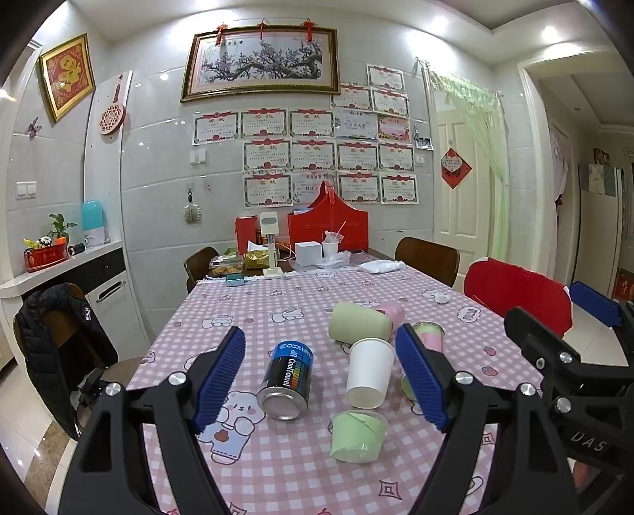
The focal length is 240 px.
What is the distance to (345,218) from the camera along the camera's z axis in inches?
48.03

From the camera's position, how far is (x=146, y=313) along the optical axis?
1311mm

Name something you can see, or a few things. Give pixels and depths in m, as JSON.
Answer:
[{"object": "pink checked table", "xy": [285, 466], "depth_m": 0.202}, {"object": "folded light green paper cup", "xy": [359, 435], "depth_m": 0.198}, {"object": "pale green cup", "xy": [359, 322], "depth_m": 0.418}, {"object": "white paper cup", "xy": [370, 372], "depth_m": 0.292}]

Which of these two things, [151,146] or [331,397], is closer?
[331,397]

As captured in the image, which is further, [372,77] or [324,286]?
[372,77]

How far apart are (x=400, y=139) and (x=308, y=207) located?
2.527 feet

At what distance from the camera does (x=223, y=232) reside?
4.305 ft

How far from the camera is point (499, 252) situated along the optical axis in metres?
1.811

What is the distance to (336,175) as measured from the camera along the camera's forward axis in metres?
1.364

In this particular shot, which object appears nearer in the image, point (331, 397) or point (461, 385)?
point (461, 385)

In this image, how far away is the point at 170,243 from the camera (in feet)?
4.116

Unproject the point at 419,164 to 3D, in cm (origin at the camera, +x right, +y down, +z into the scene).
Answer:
(68.0, -67.4, 144.9)

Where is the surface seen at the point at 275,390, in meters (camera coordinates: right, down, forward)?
(-0.051, 0.149, 0.259)

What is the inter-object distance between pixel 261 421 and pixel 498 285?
0.798 metres

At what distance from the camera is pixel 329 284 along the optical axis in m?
0.796

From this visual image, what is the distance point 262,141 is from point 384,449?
1.418 metres

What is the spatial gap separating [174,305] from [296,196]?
1019 mm

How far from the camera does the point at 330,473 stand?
0.629ft
